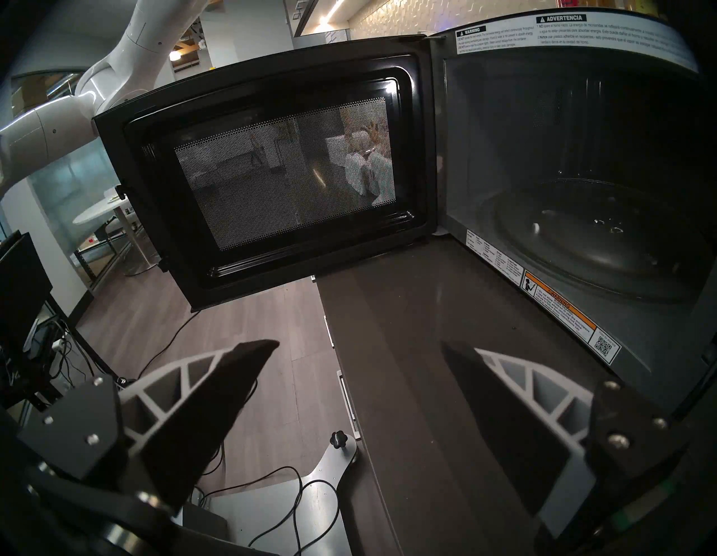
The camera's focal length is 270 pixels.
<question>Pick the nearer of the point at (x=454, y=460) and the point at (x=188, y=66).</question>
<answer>The point at (x=454, y=460)</answer>
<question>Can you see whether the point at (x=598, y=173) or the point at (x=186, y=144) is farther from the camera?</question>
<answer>The point at (x=598, y=173)</answer>
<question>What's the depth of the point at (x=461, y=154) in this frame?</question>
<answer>39.9 centimeters</answer>
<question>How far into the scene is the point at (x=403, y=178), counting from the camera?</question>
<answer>41.0 centimeters</answer>
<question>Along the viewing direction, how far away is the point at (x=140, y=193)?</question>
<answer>29.6 centimeters</answer>
